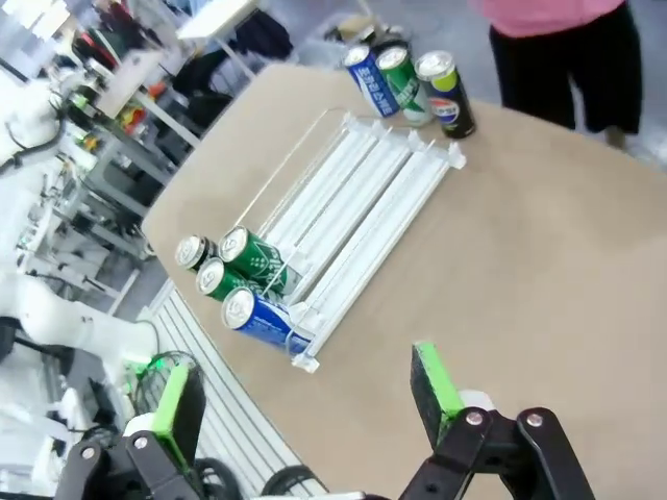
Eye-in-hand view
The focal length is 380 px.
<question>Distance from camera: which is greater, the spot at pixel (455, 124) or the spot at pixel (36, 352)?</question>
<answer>the spot at pixel (36, 352)</answer>
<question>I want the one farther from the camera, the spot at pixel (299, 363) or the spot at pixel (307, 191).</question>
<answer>the spot at pixel (307, 191)</answer>
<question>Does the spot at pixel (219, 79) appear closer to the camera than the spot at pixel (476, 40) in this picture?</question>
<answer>no</answer>
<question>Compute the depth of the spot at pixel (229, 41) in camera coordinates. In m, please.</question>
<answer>2.40 m</answer>
